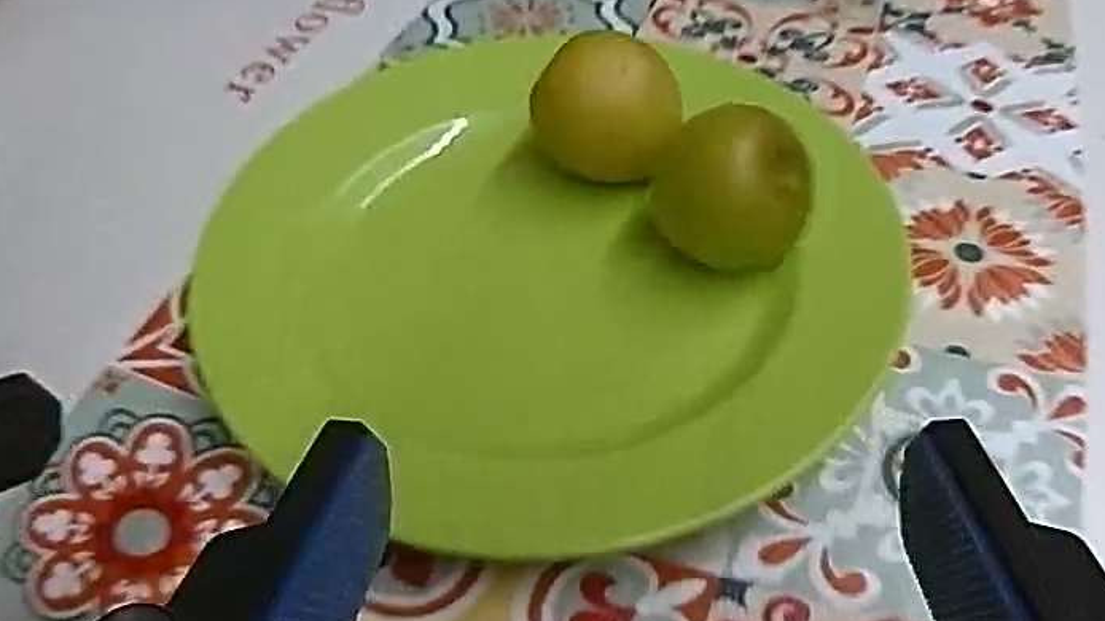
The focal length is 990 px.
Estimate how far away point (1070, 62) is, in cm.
41.3
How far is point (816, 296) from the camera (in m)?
0.285
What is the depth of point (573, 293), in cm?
30.0
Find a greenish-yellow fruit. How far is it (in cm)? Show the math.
Location: (731, 185)
Edges: (687, 257), (782, 119)
Span in the image = √((782 − 687)² + (257 − 119)²) = 168 px
Real span ≈ 5.0 cm
Depth = focal length × real span / span in the image = 990 × 5.0 / 168 = 29.5 cm
